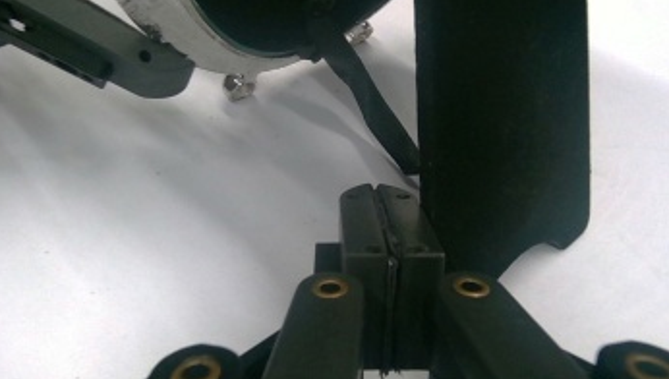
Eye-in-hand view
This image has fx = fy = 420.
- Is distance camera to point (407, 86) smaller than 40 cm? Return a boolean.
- true
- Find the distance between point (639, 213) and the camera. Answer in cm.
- about 13.8 cm
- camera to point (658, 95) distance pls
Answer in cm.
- about 17.1 cm
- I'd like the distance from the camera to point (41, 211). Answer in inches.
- about 5.2 in
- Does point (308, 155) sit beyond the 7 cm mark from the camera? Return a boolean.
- true
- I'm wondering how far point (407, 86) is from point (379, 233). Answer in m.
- about 0.106 m
